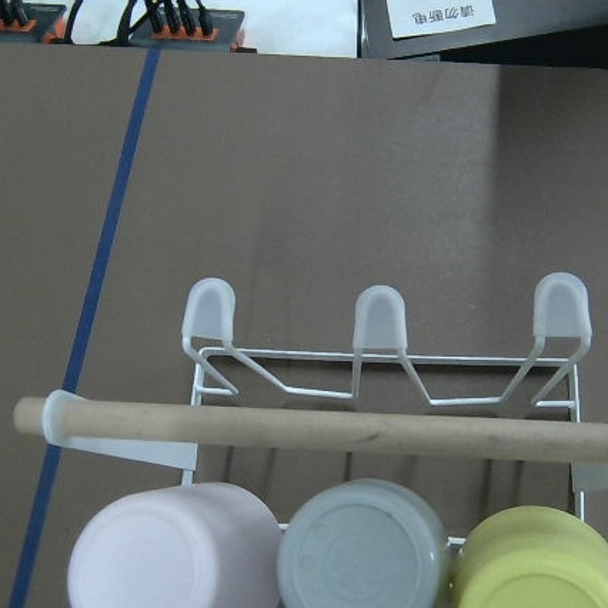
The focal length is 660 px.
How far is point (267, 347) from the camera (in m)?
0.418
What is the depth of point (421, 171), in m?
0.440
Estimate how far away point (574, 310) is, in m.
0.245
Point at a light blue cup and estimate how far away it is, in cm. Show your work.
Pixel: (364, 548)
Opposite edges: (279, 567), (448, 567)
Span in the image = 448 − 279 = 169 px
Real span ≈ 6.1 cm
Depth = focal length × real span ÷ span in the image = 660 × 6.1 ÷ 169 = 23.8 cm
